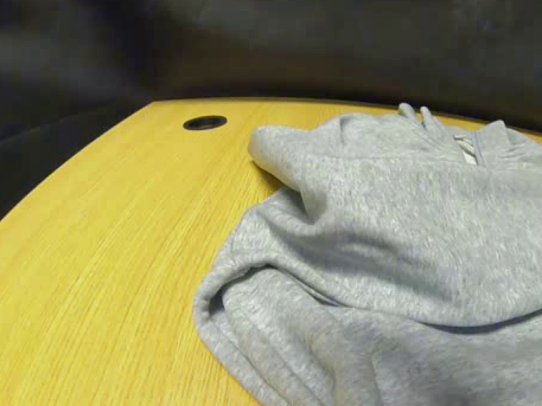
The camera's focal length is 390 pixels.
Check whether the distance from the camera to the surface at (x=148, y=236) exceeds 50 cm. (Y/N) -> N.
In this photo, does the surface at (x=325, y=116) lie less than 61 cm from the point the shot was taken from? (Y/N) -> Y.
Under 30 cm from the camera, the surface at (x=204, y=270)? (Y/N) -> Y.
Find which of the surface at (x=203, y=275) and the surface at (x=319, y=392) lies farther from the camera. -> The surface at (x=203, y=275).
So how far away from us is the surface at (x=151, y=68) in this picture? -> Approximately 50.8 cm.
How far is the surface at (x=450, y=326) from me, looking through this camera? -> Approximately 15.3 cm.
